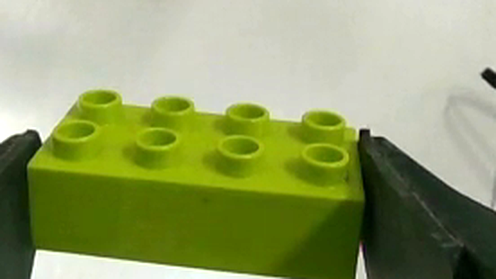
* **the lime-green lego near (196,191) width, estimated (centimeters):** 3.3
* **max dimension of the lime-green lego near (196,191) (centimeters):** 6.3
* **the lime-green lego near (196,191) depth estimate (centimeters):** 13.0
